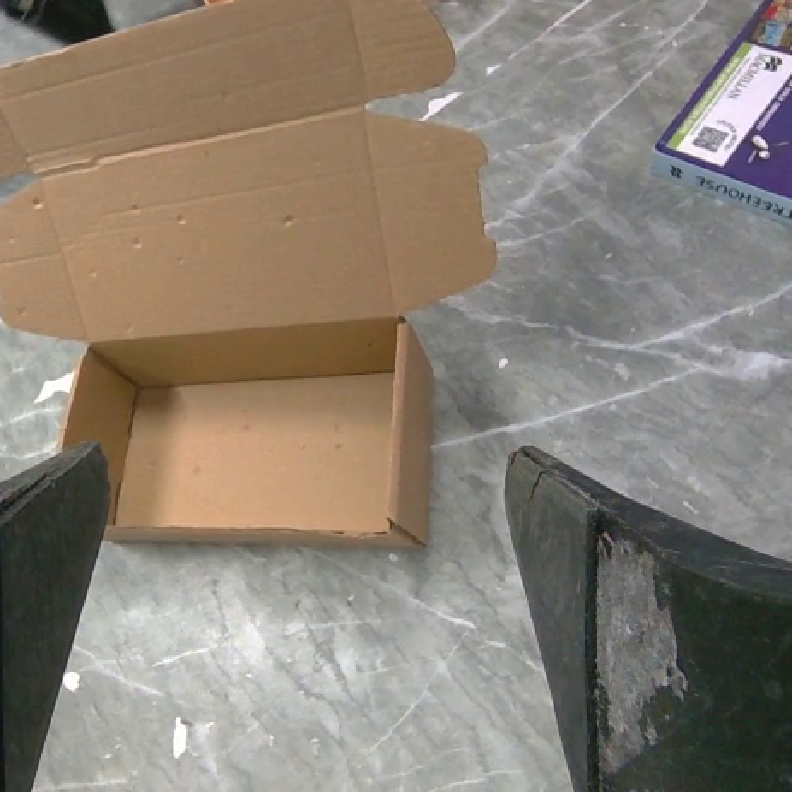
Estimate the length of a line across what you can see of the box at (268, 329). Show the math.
True size ≈ 22.9 cm
Edge pixels: (176, 15), (332, 542)
Size in the image = √((332 - 176)² + (542 - 15)²) = 550 px
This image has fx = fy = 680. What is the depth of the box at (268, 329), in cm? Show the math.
Depth = focal length · true size / size in the image = 680 · 22.9 / 550 = 28.3 cm
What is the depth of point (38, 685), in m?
0.116
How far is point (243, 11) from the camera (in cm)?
25.9
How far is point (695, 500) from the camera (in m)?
0.279
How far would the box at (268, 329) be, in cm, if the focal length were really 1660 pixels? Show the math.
Depth = focal length · true size / size in the image = 1660 · 22.9 / 550 = 69.1 cm
